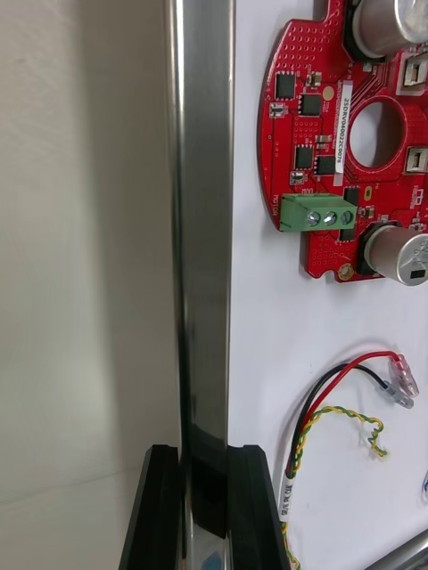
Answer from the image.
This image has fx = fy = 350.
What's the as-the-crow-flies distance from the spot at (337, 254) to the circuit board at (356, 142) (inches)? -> That's roughly 1.6in.
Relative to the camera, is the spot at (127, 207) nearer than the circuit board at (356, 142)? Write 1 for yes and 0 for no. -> 1
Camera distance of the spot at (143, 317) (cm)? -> The spot at (143, 317) sits about 11.4cm away.
